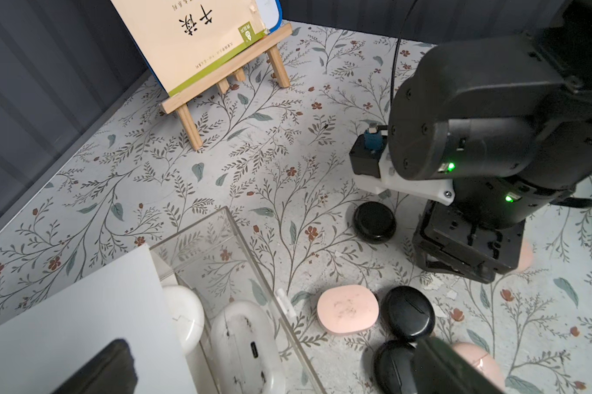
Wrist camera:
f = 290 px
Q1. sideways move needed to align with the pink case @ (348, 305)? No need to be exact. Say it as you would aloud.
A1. seven centimetres right

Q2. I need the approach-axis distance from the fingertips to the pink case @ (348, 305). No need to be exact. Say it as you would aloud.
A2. fourteen centimetres

